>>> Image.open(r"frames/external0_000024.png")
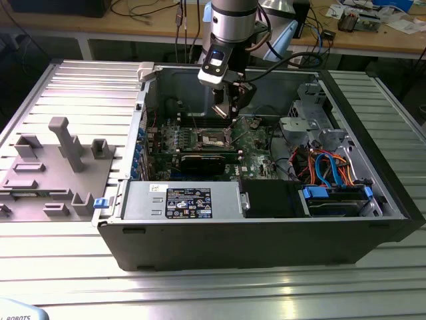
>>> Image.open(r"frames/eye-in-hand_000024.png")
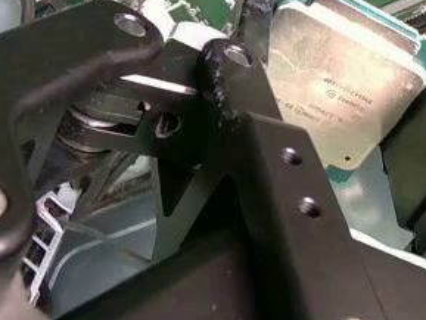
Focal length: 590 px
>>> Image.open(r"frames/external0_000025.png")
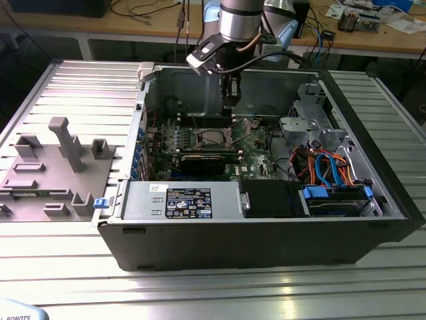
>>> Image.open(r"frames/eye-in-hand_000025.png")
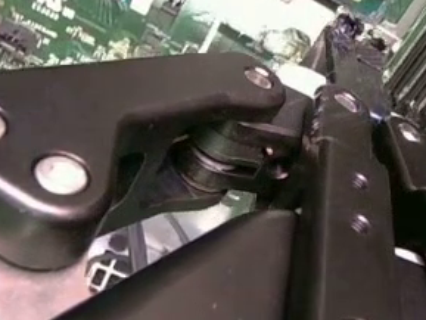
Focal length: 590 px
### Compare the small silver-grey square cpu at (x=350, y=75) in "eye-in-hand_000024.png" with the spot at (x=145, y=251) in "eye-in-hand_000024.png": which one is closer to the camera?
The small silver-grey square cpu at (x=350, y=75) in "eye-in-hand_000024.png" is closest.

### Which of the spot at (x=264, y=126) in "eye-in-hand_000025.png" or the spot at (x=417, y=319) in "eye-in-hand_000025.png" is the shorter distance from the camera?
That would be the spot at (x=417, y=319) in "eye-in-hand_000025.png".

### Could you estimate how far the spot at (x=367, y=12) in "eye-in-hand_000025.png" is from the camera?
Roughly 21.5 cm from the viewpoint.

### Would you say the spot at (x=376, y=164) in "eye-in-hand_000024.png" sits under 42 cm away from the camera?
Yes.

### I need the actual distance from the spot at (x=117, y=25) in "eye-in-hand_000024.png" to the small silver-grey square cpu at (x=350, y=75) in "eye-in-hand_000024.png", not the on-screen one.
Estimated: 6.0 cm.

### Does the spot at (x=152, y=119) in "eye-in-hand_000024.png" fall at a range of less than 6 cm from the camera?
No.

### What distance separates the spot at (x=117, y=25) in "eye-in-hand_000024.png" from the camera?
The camera is 10.4 cm from the spot at (x=117, y=25) in "eye-in-hand_000024.png".

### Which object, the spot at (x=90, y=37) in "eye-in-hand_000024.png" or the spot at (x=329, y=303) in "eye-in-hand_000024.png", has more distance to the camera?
My answer is the spot at (x=90, y=37) in "eye-in-hand_000024.png".

